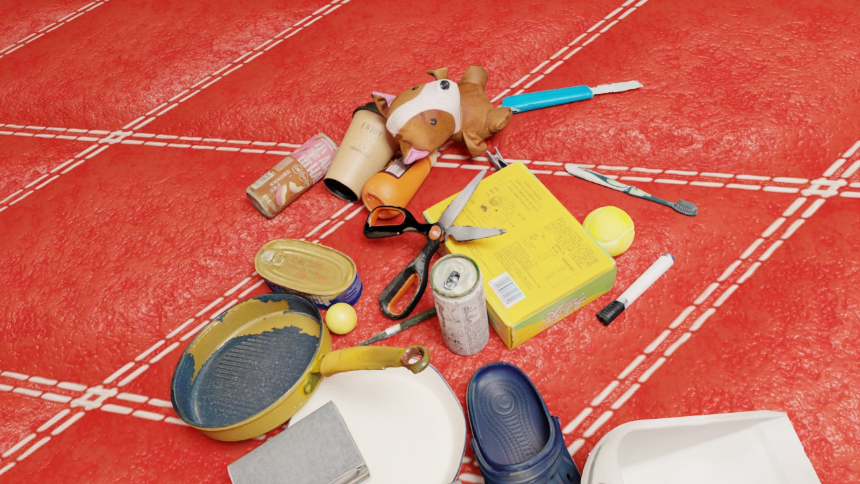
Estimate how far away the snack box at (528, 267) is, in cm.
79.3
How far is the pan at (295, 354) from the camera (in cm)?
69.1
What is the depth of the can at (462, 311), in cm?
71.3
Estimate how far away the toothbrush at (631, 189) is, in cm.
85.8
